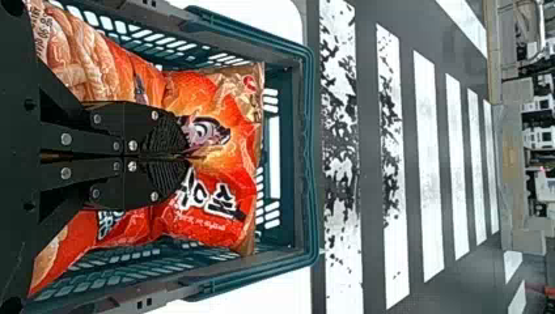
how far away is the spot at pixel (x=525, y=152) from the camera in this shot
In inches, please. 281.2 in
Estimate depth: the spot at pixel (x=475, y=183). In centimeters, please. 404.5 cm
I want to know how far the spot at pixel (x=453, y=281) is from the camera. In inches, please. 125.8 in
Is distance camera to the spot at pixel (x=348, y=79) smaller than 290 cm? Yes
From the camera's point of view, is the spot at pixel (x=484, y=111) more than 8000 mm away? No
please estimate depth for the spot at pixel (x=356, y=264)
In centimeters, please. 190.4 cm
